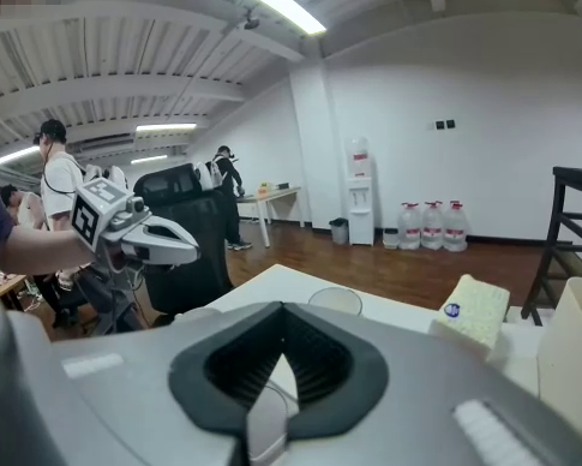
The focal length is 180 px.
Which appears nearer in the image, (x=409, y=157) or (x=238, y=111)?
(x=409, y=157)

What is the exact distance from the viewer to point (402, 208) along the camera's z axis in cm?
199.3

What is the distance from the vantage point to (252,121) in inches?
128.18

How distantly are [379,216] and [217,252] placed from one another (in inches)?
88.77

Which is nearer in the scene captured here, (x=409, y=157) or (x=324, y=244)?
(x=409, y=157)

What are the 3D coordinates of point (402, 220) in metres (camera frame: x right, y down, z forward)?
(1.329, -0.129, 1.974)

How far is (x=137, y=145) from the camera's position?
12.247 ft

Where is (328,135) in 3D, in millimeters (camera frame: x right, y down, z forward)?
(527, -1350, 2282)

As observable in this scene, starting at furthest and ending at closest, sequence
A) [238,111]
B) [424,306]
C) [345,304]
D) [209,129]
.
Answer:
[209,129] > [238,111] > [424,306] > [345,304]

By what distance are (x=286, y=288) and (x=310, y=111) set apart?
264.9 cm

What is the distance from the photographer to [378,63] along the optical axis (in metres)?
1.571

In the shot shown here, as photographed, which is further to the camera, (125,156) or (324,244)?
(125,156)

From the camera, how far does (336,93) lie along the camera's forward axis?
6.777 ft

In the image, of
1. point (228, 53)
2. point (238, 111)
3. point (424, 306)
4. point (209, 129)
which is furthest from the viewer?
point (209, 129)

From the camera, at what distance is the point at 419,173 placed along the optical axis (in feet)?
6.089

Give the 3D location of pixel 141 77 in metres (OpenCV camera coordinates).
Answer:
(-2.374, -2.391, 1.717)

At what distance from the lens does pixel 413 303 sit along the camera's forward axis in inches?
49.36

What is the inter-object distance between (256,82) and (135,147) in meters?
3.772

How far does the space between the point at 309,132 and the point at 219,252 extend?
7.735ft

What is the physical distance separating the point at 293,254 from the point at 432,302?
5.521ft

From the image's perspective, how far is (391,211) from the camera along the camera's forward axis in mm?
2244

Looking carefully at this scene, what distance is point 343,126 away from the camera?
7.249 ft

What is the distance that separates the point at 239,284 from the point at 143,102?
13.268 feet
